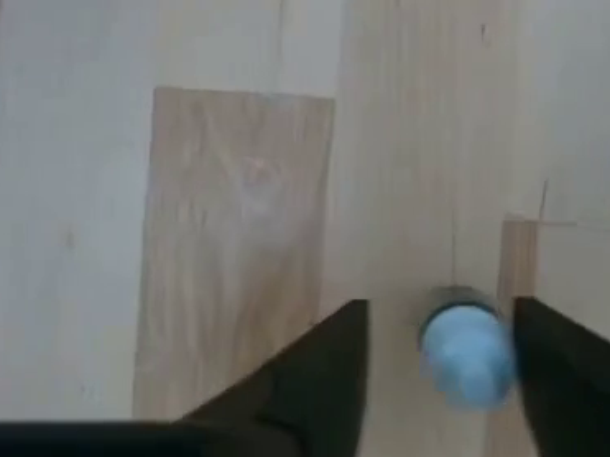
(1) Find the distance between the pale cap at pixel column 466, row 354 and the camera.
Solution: 3.4 in.
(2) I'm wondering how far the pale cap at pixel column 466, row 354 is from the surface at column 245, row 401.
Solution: 1.5 in.
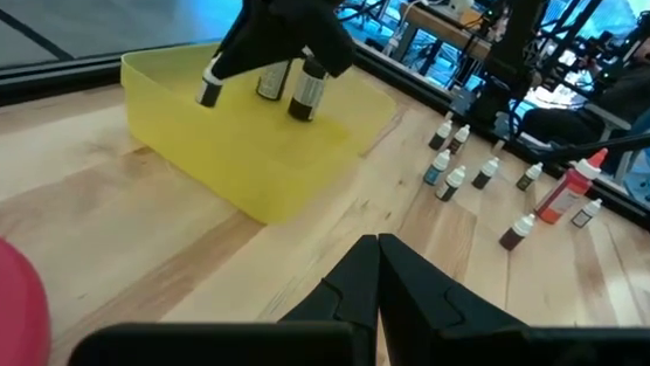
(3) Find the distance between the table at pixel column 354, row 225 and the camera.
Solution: 14.2 in.
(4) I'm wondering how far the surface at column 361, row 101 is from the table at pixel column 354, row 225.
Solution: 7.7 in.
